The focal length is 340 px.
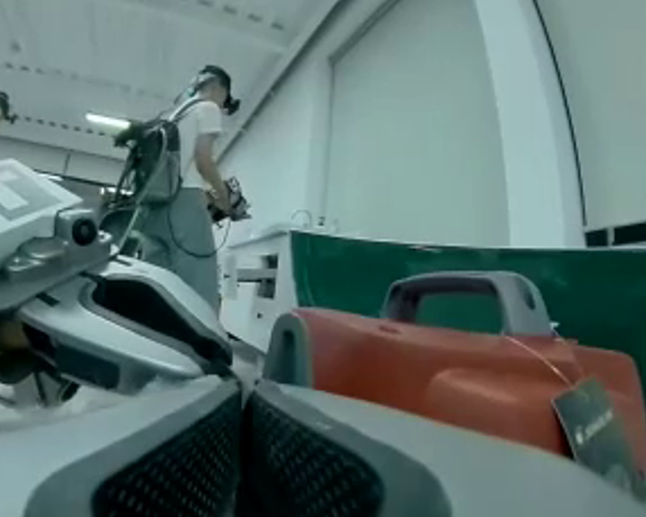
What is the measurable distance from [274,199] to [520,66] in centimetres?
229.6

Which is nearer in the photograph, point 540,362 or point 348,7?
point 540,362

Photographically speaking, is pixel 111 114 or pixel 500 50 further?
pixel 111 114

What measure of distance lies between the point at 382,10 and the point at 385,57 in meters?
0.439

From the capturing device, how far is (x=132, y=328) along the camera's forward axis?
14.7 centimetres

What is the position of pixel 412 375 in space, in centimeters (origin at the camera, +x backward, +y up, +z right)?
(-14.6, -5.0, 3.9)

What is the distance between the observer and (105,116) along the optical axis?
12.412 ft

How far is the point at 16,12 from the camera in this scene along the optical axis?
2.040 m

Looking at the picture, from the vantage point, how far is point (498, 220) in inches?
56.21

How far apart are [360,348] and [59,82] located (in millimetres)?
5230

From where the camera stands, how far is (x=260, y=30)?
269.8 centimetres

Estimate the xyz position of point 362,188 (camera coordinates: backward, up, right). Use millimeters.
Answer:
(-2269, 462, 271)

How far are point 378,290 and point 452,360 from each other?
54.4 cm

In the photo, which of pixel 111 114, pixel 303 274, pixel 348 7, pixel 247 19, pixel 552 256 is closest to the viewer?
pixel 552 256

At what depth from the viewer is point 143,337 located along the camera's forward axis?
0.479ft

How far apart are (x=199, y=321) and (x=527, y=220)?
1.239 m

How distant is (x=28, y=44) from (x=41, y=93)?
3.663ft

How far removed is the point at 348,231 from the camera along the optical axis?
2334 mm

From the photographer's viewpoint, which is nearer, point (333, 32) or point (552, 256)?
point (552, 256)

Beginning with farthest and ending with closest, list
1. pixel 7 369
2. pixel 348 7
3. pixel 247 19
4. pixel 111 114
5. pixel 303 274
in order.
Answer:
pixel 111 114 > pixel 247 19 > pixel 348 7 > pixel 303 274 > pixel 7 369

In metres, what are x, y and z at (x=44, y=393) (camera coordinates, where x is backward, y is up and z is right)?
(-0.159, -0.088, -0.163)

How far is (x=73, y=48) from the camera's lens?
9.110 feet

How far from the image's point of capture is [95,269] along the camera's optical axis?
0.176 metres
